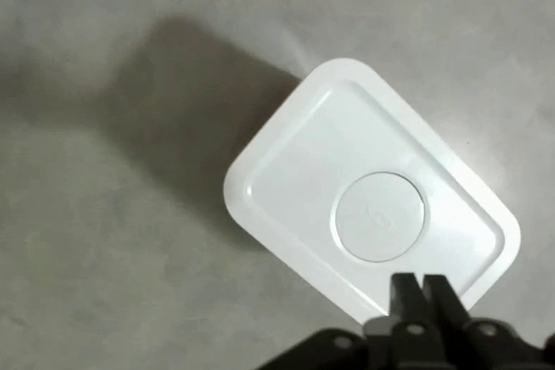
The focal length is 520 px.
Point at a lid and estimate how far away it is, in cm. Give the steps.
Location: (304, 185)
Edges: (308, 282), (439, 136)
Size in pixels = √((439 - 308)² + (282 - 136)²) = 196 px
Actual size ≈ 10.6 cm
Distance = focal length × actual size / size in pixels = 520 × 10.6 / 196 = 28.1 cm
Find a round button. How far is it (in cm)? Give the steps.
Location: (379, 216)
Edges: (380, 172), (380, 262)
Size in pixels = 262 - 172 = 90 px
Actual size ≈ 5.0 cm
Distance = focal length × actual size / size in pixels = 520 × 5.0 / 90 = 28.9 cm
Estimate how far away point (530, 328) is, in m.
0.522
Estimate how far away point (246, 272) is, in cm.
44.9
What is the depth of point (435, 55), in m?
0.422
